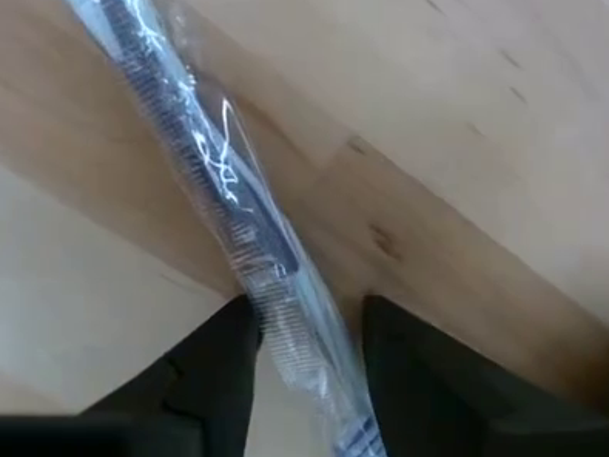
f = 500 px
Straight-line distance, point (484, 396) to the plastic-wrapped dark toothbrush at (211, 181): 5cm.
The plastic-wrapped dark toothbrush at (211, 181) is at a depth of 9cm.
Of point (521, 226) and point (59, 87), the more remote from the camera is point (521, 226).
Measured from the camera, point (20, 121) is 8cm away.
Measured point to point, point (179, 375) and point (521, 226) are 7cm apart.
